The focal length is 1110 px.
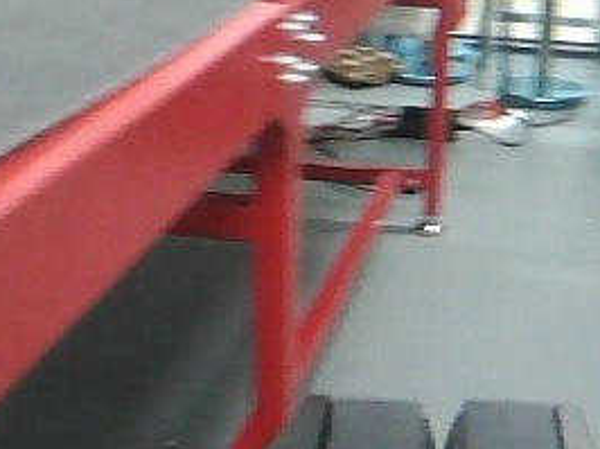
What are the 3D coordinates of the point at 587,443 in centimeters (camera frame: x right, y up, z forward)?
(3.0, -2.3, 11.3)

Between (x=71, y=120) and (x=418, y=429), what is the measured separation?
0.604 meters

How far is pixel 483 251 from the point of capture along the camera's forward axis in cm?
249.0

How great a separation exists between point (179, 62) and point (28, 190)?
306mm

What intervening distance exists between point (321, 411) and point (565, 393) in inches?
73.30

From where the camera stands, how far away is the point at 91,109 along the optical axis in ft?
2.374

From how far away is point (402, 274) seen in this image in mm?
2390

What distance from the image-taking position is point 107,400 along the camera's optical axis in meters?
1.894

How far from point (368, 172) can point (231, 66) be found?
1.647m

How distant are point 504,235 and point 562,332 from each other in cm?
49.0

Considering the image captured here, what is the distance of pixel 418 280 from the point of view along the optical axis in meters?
2.350

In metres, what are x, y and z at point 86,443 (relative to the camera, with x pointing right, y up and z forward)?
(-0.328, -0.341, 1.777)

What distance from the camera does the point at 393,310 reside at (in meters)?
2.224

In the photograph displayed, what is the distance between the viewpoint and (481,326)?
2151 millimetres

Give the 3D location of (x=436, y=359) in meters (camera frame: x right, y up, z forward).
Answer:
(0.251, -0.249, 2.028)

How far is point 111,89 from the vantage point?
0.759 m

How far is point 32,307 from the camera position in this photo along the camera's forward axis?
23.17 inches
